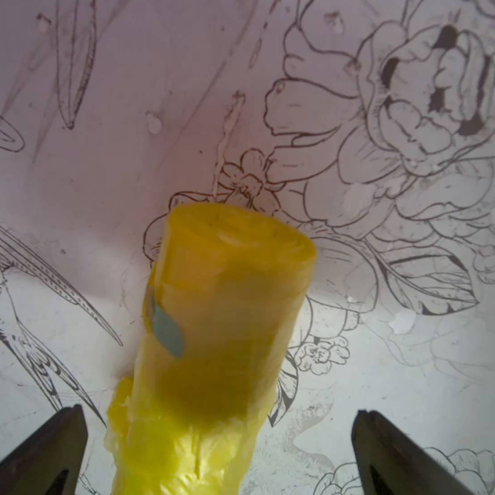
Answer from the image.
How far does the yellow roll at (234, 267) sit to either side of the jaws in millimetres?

3 to the right

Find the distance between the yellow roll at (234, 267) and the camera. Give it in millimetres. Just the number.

76

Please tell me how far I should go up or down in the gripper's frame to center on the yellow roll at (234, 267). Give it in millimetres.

51 up

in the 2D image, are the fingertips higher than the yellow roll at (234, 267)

no

